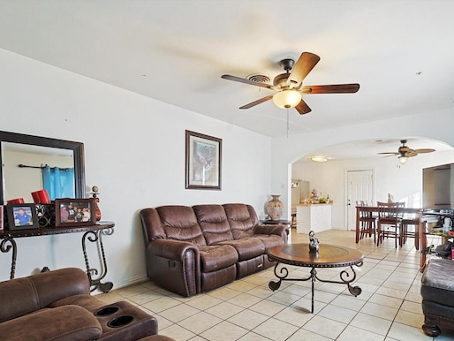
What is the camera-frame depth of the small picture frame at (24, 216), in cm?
226.2
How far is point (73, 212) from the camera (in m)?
2.549
